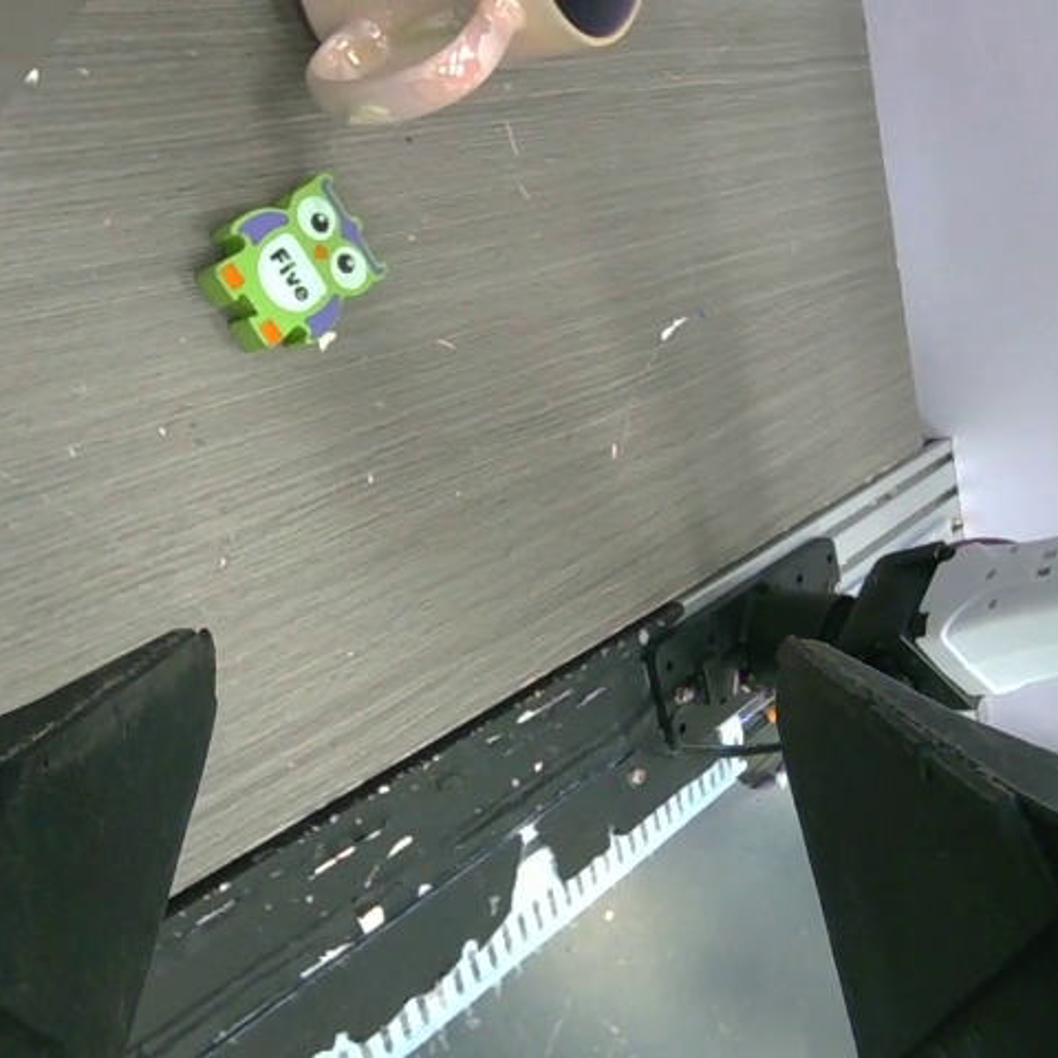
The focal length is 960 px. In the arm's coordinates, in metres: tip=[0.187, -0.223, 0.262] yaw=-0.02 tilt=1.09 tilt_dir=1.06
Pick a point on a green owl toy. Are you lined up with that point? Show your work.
Green owl toy: pixel (298, 265)
Going straight down, the gripper lands at: (31, 598)
Offset right in the picture ~ 0.091 m
Offset up in the picture ~ 0.131 m
Picture right, in the arm's axes = (cos(yaw), sin(yaw)) = (cos(-0.02), sin(-0.02)) = (1.000, -0.020)
Picture up, in the arm's axes = (-sin(yaw), cos(yaw)) = (0.020, 1.000)
Move = offset right * picture right + offset up * picture up = 0.091 * (1.000, -0.020) + 0.131 * (0.020, 1.000) = (0.094, 0.129) m
Target = tip + move = (0.187, -0.223) + (0.094, 0.129) = (0.281, -0.094) m
Length of the move = sqrt(0.094**2 + 0.129**2) = 0.160 m
Lined up (within 0.02 m)? 0.160 >= 0.02, so no
